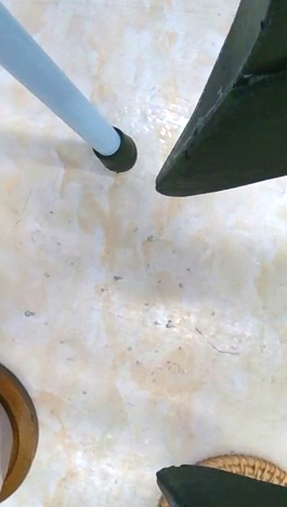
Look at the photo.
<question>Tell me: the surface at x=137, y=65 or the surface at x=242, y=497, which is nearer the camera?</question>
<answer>The surface at x=242, y=497.</answer>
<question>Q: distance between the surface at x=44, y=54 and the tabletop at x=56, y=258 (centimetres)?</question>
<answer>12.8 centimeters.</answer>
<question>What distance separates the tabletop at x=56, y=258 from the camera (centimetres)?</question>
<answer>27.1 centimeters.</answer>
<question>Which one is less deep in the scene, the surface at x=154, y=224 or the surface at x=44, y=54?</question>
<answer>The surface at x=44, y=54.</answer>
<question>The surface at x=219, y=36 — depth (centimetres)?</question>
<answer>26.7 centimeters.</answer>
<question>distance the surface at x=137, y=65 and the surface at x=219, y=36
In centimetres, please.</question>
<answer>4.5 centimeters.</answer>
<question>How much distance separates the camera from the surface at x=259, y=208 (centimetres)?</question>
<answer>27.6 centimeters.</answer>
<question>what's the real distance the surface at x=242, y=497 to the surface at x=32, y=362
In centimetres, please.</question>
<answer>18.6 centimeters.</answer>
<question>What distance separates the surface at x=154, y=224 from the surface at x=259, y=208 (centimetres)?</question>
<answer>6.0 centimeters.</answer>
